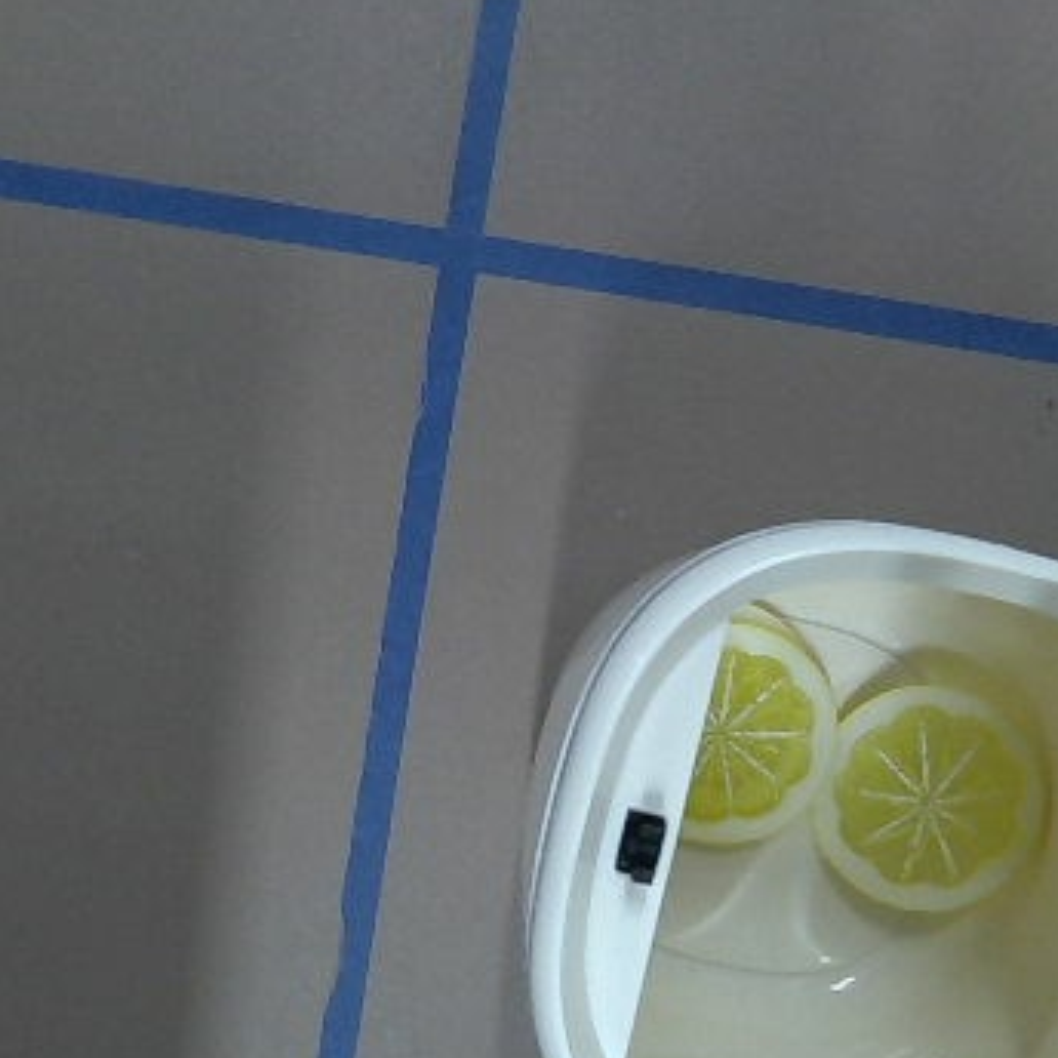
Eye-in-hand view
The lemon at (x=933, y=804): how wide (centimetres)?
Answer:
5.3 centimetres
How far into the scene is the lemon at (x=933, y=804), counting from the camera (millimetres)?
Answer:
371 millimetres
